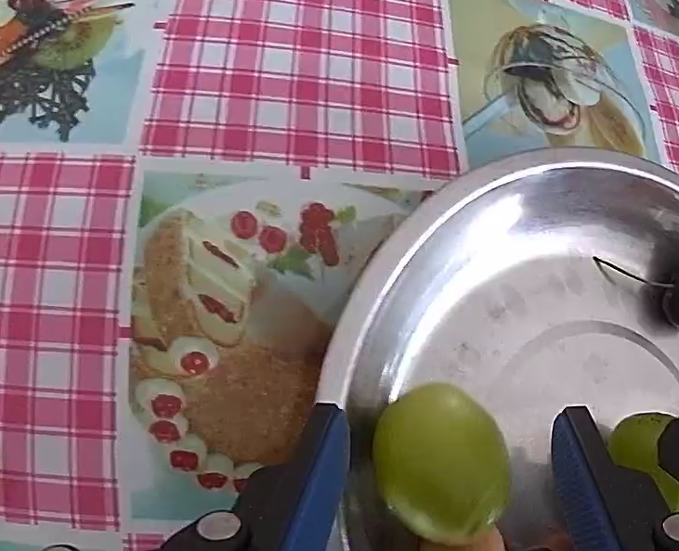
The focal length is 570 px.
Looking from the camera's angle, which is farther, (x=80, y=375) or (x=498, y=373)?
(x=498, y=373)

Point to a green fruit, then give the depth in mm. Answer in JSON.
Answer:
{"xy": [442, 464], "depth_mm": 137}

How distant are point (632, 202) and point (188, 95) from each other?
7.18 inches

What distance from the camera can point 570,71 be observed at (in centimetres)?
25.5

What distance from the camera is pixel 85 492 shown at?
0.510 ft

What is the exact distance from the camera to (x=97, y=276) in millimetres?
178

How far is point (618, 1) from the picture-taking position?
284 millimetres

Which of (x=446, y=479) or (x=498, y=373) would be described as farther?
(x=498, y=373)

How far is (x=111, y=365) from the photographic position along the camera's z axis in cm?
17.1

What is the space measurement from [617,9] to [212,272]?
273mm

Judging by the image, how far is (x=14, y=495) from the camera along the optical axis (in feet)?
0.490

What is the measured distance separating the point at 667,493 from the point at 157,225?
188 millimetres

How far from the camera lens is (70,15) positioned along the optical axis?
0.205 meters

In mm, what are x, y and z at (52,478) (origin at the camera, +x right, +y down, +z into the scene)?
(-92, 62, 154)

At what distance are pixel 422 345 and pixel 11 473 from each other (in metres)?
0.144

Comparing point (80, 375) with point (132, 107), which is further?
point (132, 107)

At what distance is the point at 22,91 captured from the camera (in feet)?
0.627

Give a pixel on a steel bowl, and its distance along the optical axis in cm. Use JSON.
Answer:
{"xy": [526, 266], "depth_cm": 21.0}

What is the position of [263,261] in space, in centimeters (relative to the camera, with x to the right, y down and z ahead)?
(-2.6, -0.5, 19.2)
